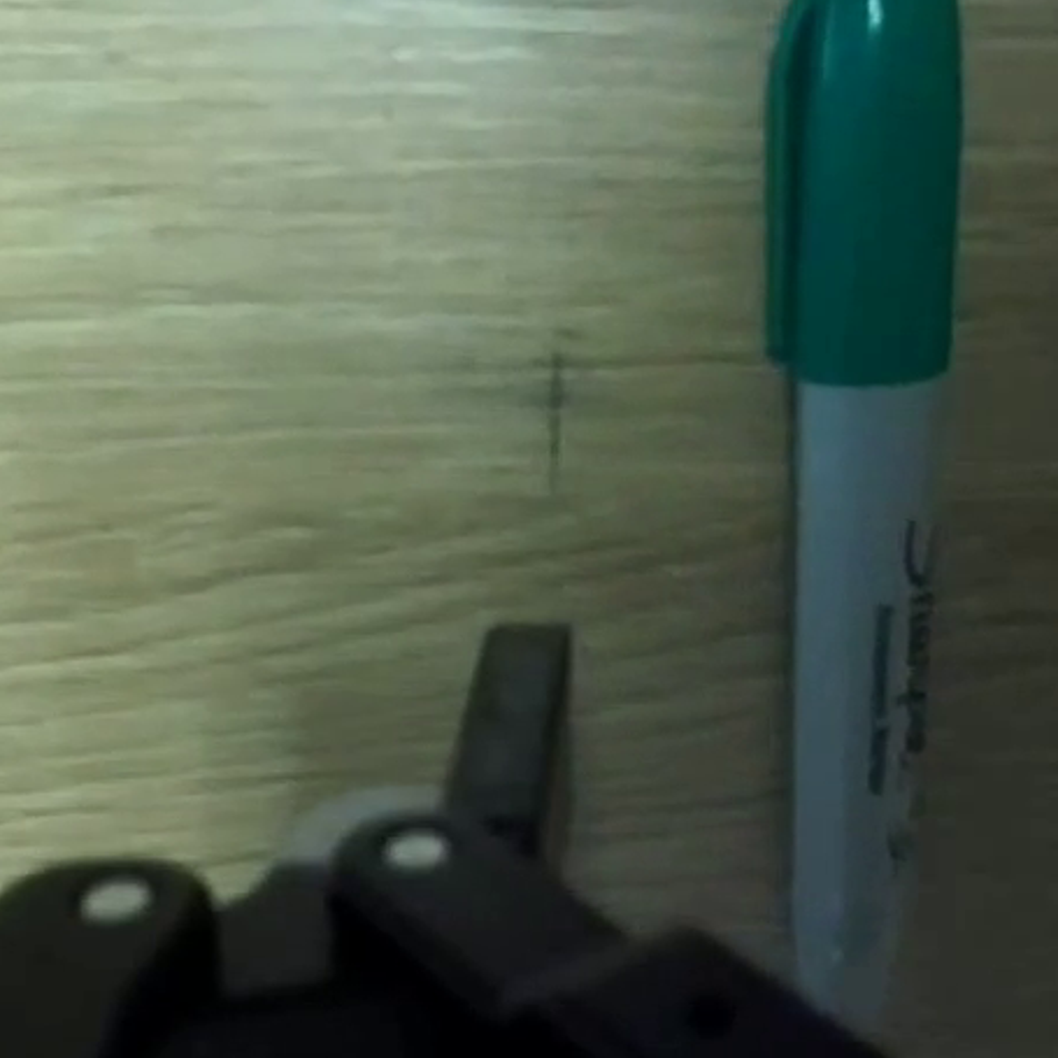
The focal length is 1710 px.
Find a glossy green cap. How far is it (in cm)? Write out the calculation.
Location: (859, 117)
Edge pixels: (766, 143), (959, 143)
Size in pixels = 959 − 766 = 193 px
Physical size ≈ 2.2 cm
Distance = focal length × physical size / size in pixels = 1710 × 2.2 / 193 = 19.5 cm
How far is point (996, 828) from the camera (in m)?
0.231
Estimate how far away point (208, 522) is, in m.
0.210
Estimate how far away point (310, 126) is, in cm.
19.8
